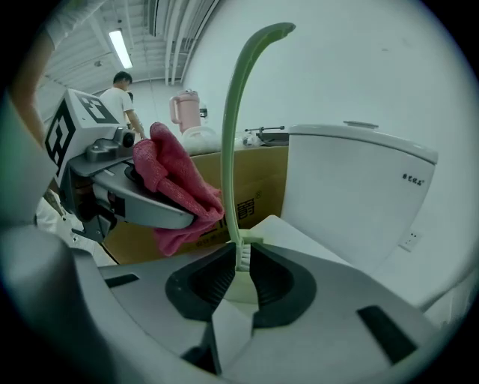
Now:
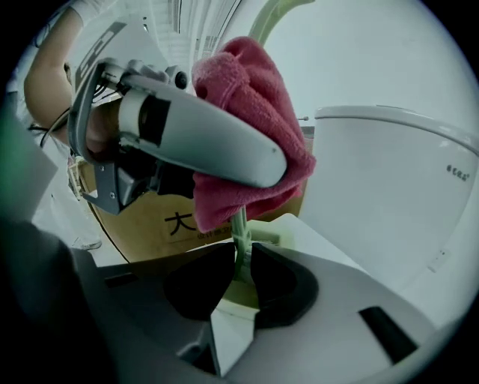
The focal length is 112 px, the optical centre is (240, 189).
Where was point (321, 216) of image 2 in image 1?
[300, 215]
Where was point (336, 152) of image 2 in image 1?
[308, 164]
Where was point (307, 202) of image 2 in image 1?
[287, 204]
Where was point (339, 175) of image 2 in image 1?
[311, 182]
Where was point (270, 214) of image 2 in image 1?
[257, 215]
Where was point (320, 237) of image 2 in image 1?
[300, 232]
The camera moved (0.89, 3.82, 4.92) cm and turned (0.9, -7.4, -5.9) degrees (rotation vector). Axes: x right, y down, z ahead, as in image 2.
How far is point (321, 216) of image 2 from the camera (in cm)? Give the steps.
In image 1: (300, 215)
Lens distortion: too large to triangulate
Depth ≈ 25.6 cm
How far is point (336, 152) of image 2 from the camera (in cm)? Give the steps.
In image 1: (308, 164)
Lens distortion: too large to triangulate
Depth ≈ 19.7 cm
